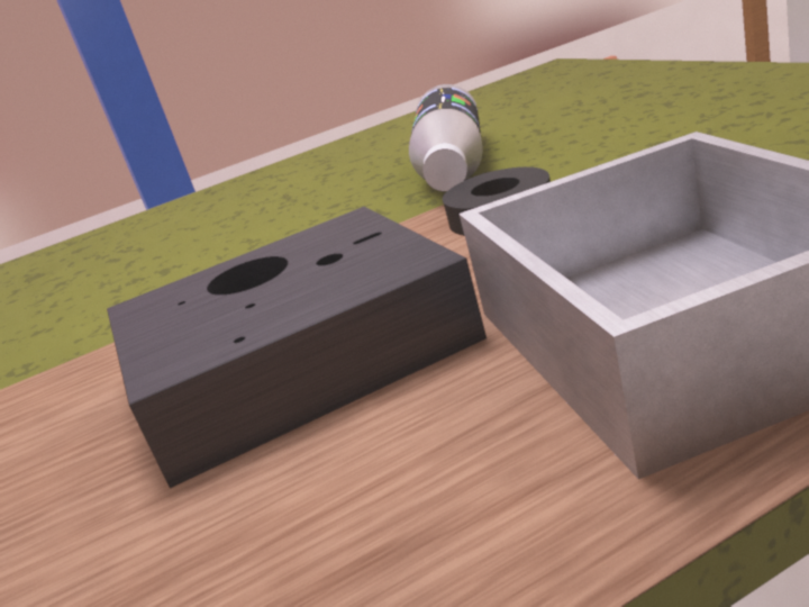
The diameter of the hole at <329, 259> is 1.4 centimeters.
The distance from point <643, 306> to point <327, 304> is 13.7 centimeters.
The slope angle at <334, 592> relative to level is 0 deg.
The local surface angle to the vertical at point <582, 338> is 0 deg.
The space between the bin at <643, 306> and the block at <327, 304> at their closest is 0.7 centimeters.
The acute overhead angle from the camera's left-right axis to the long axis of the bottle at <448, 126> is 87 deg.
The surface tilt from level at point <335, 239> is 0 deg.
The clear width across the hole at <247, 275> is 4.4 centimeters.
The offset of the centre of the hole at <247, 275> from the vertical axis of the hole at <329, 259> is 4.5 centimeters.
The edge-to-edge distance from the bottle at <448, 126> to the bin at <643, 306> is 16.5 centimeters.
